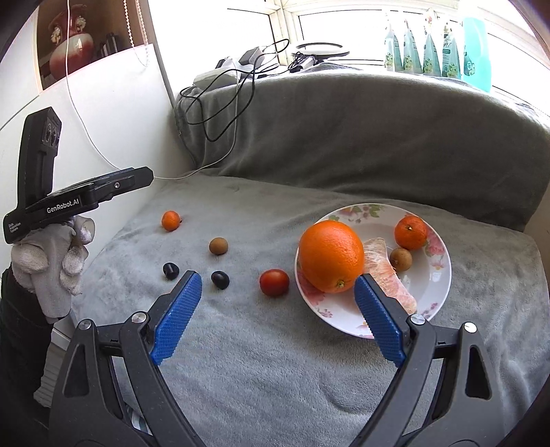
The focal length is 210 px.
If the pomelo segment and the cherry tomato at (273, 281) swapped places, which way would the pomelo segment have to move across the image, right or left?
left

If this photo were flipped vertically, which side would the longan be on, left or right?
right

Should a planner that only sees the left half of the picture be able to grasp the longan?
no

If this photo were flipped top-to-bottom, would the cherry tomato at (273, 281) be to the left or right of the pomelo segment?
left

